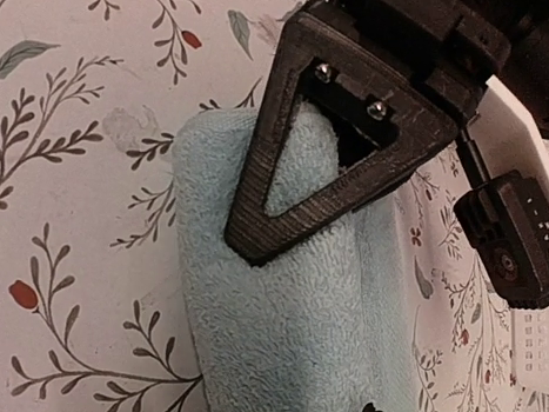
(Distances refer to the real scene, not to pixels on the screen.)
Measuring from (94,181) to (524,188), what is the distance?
0.157 metres

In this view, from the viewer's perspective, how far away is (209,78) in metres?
0.176

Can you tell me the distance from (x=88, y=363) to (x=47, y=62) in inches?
4.43

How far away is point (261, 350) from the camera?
4.64 inches

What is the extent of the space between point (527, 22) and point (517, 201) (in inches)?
3.68

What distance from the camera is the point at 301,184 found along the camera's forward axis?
0.409 ft

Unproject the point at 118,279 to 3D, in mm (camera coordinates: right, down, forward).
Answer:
(-54, 25, 129)

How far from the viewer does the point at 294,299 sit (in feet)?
0.387

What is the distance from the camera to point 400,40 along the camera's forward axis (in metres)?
0.116

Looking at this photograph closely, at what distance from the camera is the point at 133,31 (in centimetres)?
15.8

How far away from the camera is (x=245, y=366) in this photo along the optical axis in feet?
0.391

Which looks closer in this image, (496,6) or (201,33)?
(496,6)

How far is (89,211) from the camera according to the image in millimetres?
129

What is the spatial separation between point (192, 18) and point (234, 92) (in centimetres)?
4.5

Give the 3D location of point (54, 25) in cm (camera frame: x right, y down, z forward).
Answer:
(-8.8, -7.6, 13.6)

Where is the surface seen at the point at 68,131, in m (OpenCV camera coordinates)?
(-0.074, -0.028, 0.131)

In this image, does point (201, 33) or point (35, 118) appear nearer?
point (35, 118)

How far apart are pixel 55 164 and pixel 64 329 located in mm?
57

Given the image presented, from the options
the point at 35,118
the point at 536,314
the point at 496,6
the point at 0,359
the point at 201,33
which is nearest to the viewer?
the point at 0,359

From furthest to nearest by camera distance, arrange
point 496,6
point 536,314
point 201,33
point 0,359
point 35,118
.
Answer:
1. point 536,314
2. point 201,33
3. point 496,6
4. point 35,118
5. point 0,359

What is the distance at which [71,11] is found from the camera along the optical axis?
5.59 inches

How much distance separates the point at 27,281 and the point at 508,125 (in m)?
0.179

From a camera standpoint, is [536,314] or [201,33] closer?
[201,33]
